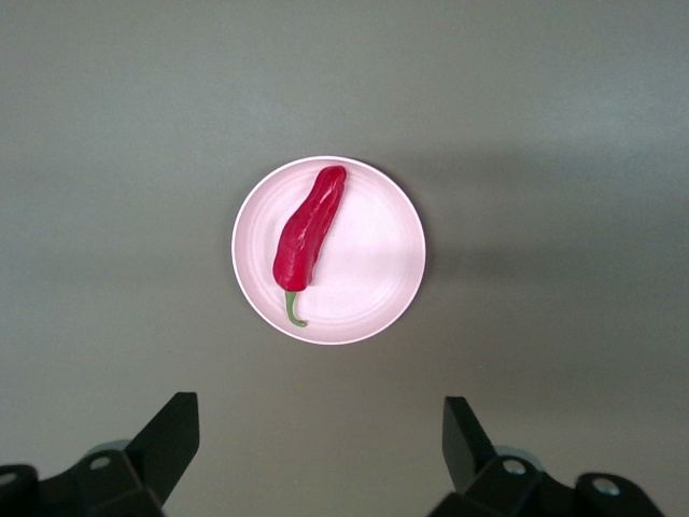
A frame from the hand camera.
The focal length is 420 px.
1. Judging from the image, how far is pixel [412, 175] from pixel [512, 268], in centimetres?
15 cm
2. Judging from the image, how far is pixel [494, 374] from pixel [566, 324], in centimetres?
10 cm
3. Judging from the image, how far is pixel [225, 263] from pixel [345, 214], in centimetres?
14 cm
